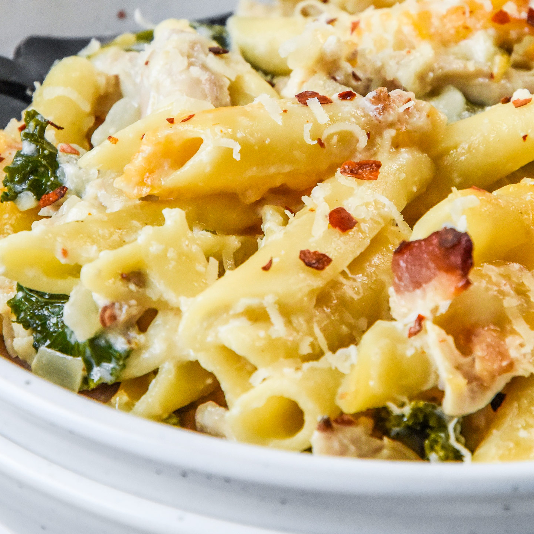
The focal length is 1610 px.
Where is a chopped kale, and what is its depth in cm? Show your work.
Position in the image: (64, 340)
Edge pixels: (13, 295), (120, 375)
Size in the image = sqrt((120 - 13)^2 + (375 - 295)^2) = 134 px
True size: about 2.0 cm
Depth = focal length * true size / size in the image = 1610 * 2.0 / 134 = 24.0 cm
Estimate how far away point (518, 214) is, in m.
0.233
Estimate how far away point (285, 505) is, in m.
0.206
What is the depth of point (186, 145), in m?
0.245
